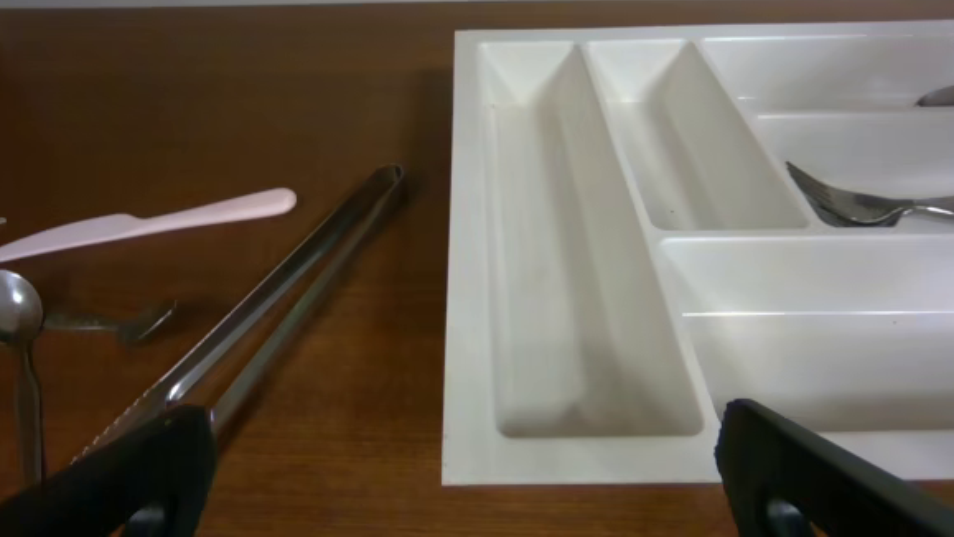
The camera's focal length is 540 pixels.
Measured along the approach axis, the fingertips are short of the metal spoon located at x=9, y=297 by 6.1 in.
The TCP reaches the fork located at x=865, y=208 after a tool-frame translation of 9.5 in right, 2.1 in down and 9.1 in forward.
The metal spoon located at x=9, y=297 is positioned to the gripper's left.
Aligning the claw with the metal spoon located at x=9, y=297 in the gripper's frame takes 9.1 in left and 2.8 in down.
